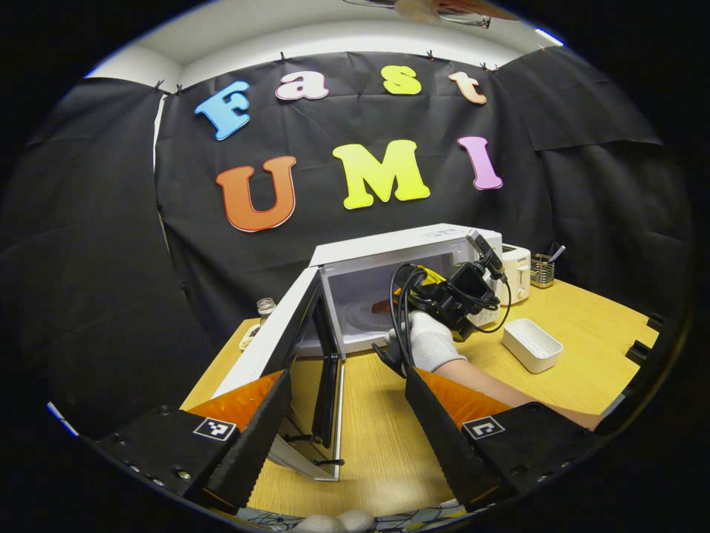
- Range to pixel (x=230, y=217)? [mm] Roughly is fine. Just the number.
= 748
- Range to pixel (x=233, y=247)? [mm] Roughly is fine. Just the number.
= 766
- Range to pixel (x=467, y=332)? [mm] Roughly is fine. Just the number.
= 302
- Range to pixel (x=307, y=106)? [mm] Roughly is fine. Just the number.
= 731
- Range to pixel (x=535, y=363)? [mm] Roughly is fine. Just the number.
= 288
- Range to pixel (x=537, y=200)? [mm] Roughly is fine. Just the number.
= 860
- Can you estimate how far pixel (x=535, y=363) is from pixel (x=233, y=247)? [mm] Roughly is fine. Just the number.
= 931
